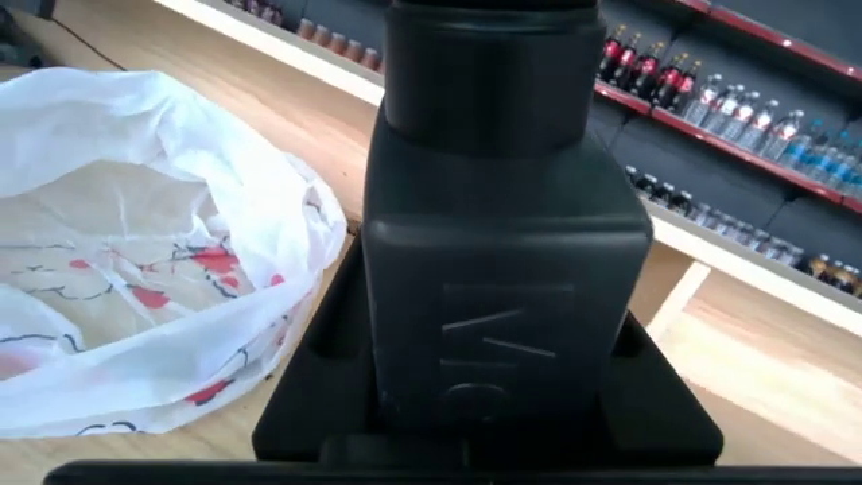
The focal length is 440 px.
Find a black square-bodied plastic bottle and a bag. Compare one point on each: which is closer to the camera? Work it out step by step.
Black square-bodied plastic bottle: pixel (507, 231), depth ≈ 5.5 cm
Bag: pixel (175, 227), depth ≈ 40.4 cm
Compare the depths: 5.5 < 40.4
Answer: black square-bodied plastic bottle
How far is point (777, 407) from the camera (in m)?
0.54
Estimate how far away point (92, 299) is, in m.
0.30
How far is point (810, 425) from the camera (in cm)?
53.6
